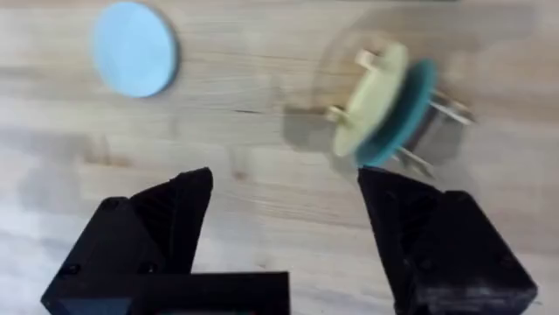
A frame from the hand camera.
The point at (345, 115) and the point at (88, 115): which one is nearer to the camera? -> The point at (345, 115).
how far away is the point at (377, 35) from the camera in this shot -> 0.340 meters.
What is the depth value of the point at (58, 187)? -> 0.491 meters.
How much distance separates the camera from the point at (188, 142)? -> 0.421 meters.
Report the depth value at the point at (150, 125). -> 0.428 meters.
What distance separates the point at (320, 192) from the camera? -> 0.395 meters.
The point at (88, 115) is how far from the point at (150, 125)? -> 0.098 meters.
